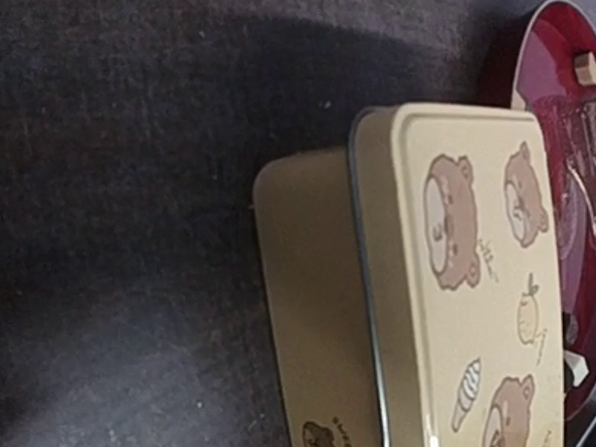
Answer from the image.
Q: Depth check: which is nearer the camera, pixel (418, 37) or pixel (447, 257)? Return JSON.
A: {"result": "pixel (447, 257)"}
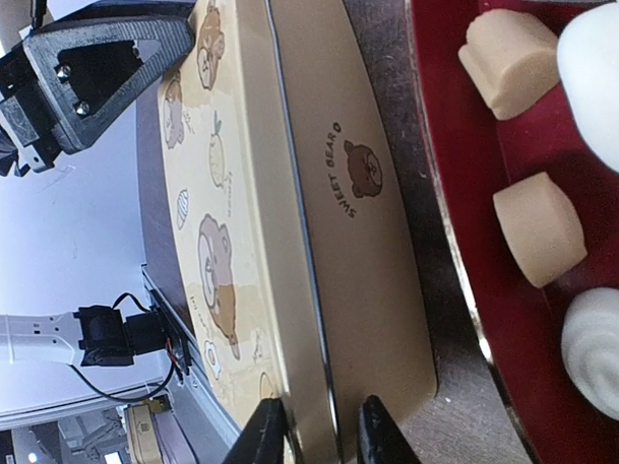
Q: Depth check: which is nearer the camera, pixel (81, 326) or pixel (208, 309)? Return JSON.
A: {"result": "pixel (208, 309)"}
